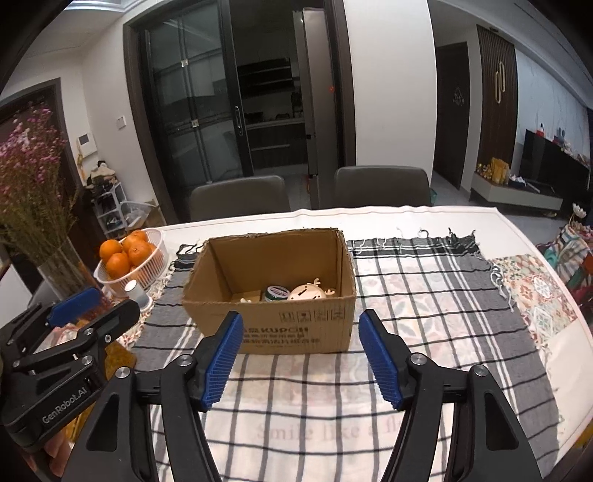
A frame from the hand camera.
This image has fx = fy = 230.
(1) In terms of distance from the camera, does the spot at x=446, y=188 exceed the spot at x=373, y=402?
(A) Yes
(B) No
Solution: A
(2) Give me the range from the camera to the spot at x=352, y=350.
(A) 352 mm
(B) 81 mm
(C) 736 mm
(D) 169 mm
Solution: A
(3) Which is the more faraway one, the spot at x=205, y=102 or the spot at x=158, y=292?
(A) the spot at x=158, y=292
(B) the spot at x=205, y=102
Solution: B
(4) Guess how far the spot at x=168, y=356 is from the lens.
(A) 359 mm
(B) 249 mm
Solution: A
